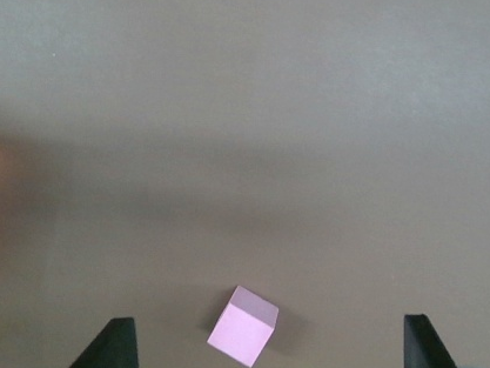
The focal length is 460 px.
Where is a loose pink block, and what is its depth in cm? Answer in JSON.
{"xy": [243, 325], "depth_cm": 54.9}
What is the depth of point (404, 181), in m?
0.573
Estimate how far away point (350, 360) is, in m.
0.606
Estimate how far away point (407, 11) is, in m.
0.547
